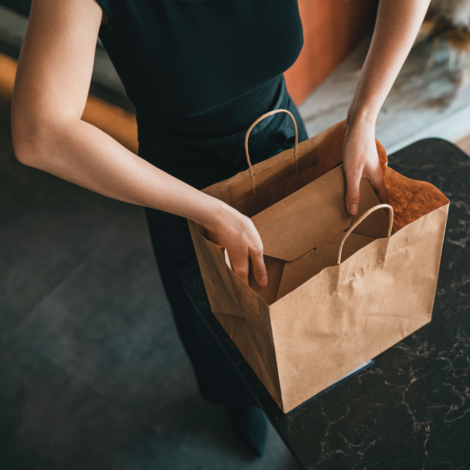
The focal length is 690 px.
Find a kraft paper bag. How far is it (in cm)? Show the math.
Location: (324, 267)
Endpoints: (270, 394), (376, 142)
Size in the image = √((376 − 270)² + (394 − 142)²) = 273 px
Actual size ≈ 43.0 cm
Distance from the camera = focal length × actual size / size in the image = 690 × 43.0 / 273 = 108.7 cm
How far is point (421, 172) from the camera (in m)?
1.406
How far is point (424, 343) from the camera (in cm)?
115.1
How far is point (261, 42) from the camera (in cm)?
115.4
